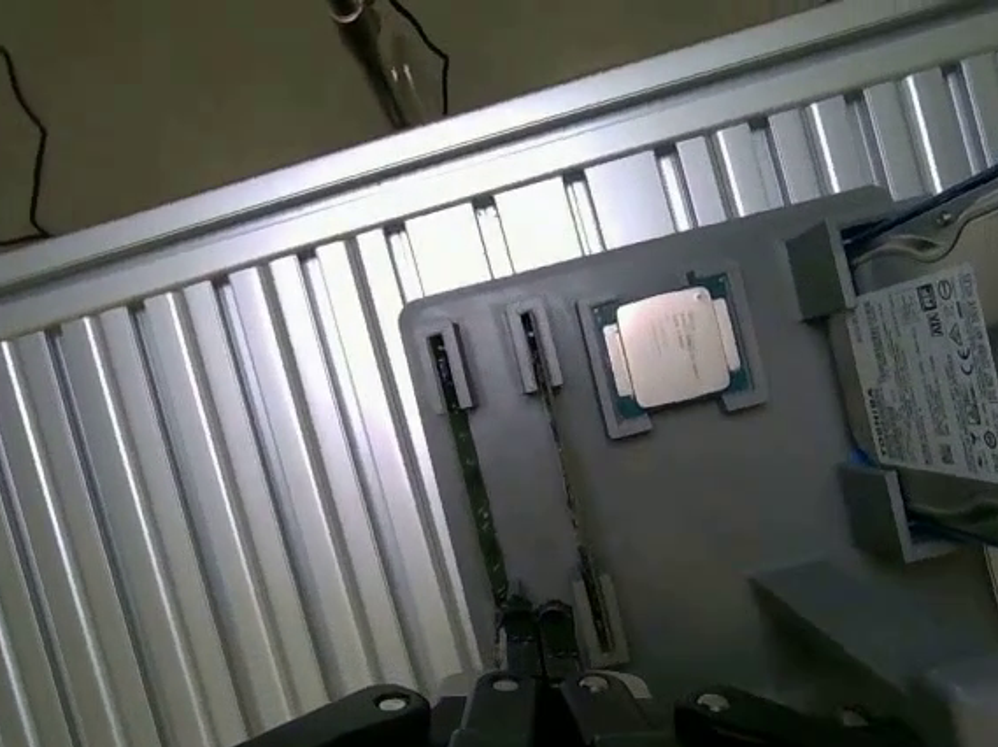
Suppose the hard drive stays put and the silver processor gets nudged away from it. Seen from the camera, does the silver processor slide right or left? Left.
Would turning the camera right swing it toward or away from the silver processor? Toward.
